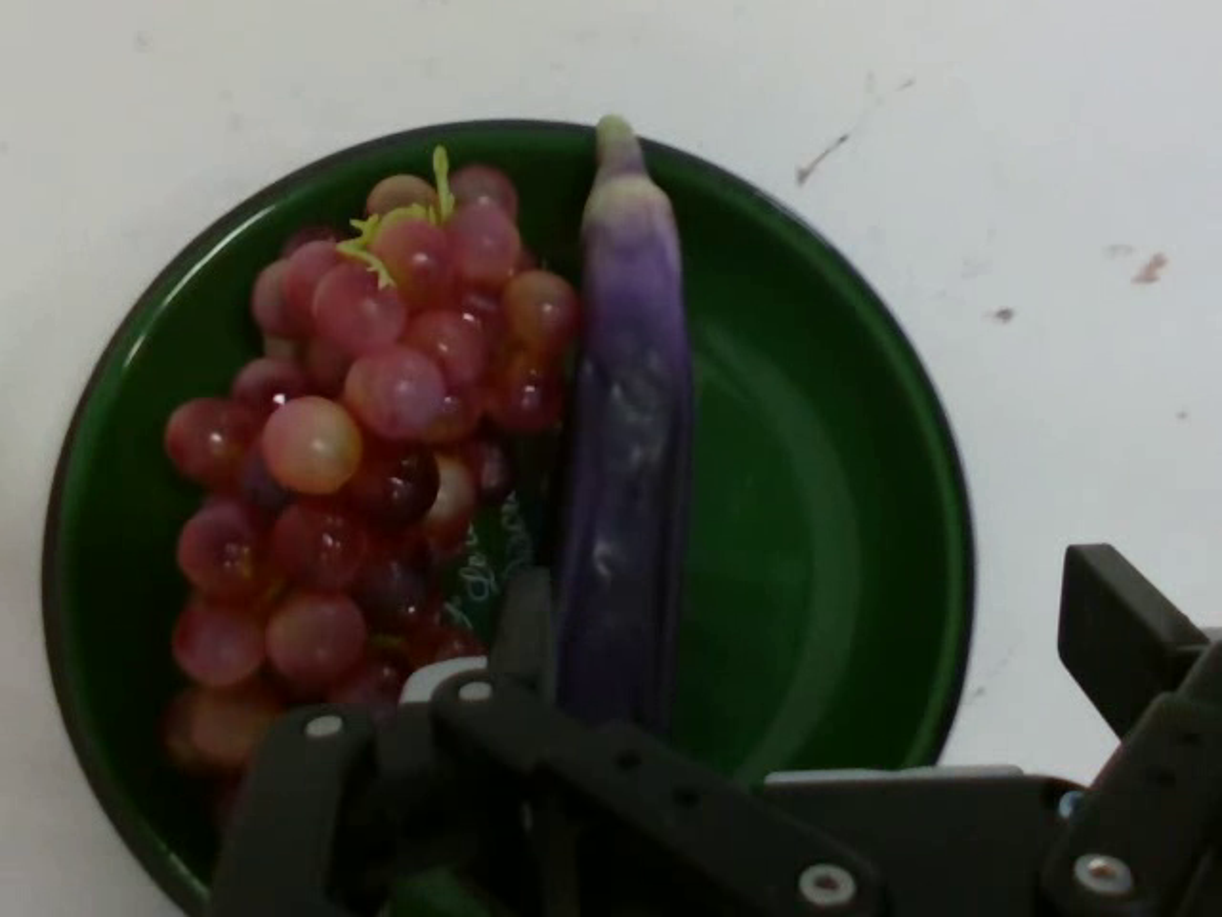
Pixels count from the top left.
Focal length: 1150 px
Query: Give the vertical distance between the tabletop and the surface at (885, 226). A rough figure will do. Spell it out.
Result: zero centimetres
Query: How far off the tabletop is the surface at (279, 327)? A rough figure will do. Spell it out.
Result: four centimetres
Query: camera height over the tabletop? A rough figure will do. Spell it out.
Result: thirty centimetres
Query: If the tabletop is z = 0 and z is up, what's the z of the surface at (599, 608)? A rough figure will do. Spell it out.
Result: five centimetres
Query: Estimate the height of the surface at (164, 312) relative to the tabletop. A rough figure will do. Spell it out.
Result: three centimetres
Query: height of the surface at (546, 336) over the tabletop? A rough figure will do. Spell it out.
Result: four centimetres
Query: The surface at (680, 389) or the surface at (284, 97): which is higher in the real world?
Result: the surface at (680, 389)
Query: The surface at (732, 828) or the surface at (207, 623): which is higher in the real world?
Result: the surface at (732, 828)
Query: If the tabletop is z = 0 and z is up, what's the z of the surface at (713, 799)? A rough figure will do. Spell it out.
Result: nineteen centimetres
